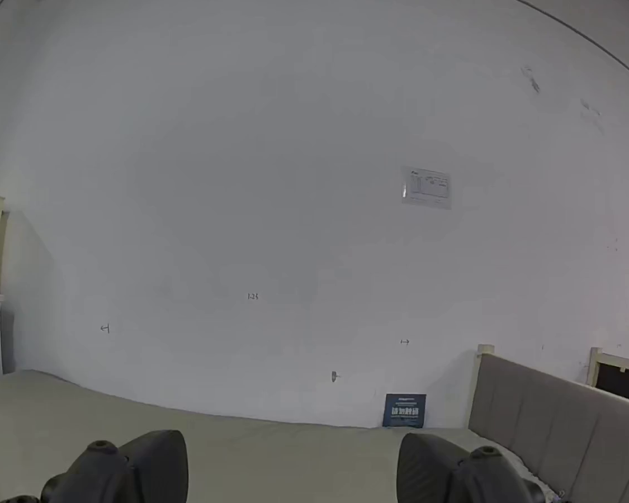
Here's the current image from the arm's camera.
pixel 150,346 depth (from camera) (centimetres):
111.9
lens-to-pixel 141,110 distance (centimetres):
126.9
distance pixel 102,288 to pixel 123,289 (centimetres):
11.1
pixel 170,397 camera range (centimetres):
108.8
